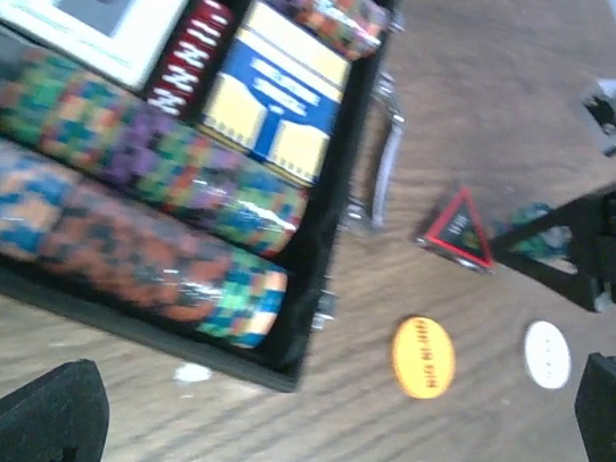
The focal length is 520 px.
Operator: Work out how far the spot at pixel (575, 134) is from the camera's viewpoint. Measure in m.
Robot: 0.482 m
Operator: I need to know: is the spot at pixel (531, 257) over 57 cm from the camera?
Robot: No
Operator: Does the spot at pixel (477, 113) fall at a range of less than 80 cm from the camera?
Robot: Yes
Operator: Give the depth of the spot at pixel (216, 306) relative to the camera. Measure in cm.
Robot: 21.8 cm
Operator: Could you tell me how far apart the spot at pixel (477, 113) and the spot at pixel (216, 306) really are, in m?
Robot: 0.291 m
